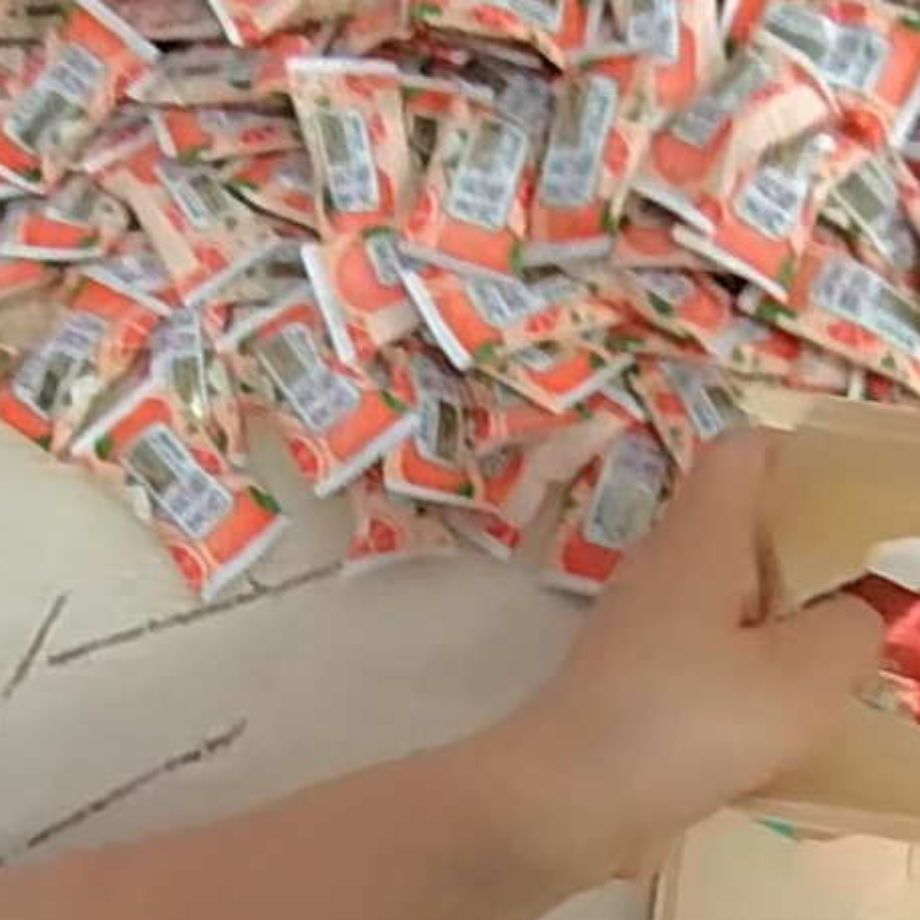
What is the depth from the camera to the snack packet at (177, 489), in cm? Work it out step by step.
Edge pixels: (111, 404), (253, 565)
Actual size across the view ≈ 7.3 cm
Size in pixels = √((253 − 111)² + (565 − 404)²) = 215 px
Focal length ≈ 1190 px
Distance from the camera = focal length × actual size ÷ size in pixels = 1190 × 7.3 ÷ 215 = 40.4 cm
